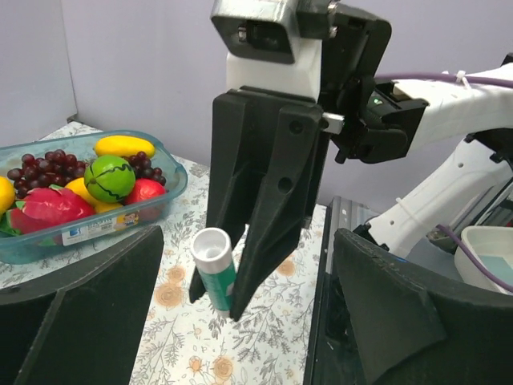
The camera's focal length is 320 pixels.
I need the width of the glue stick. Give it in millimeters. 18
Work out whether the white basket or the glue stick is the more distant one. white basket
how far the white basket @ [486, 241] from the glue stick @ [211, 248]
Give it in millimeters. 803
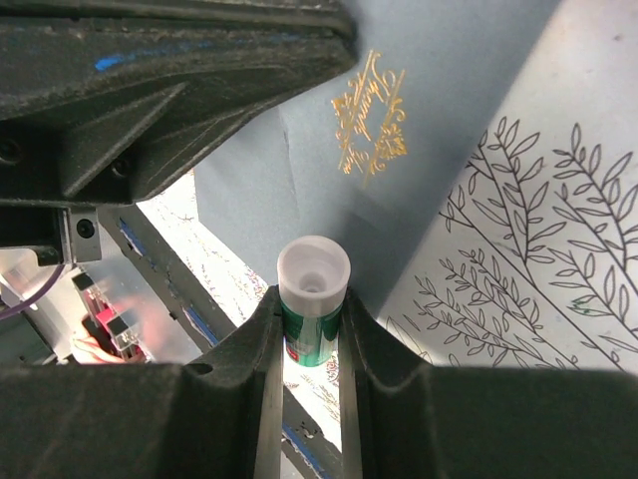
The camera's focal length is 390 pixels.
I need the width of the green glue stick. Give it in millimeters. 18
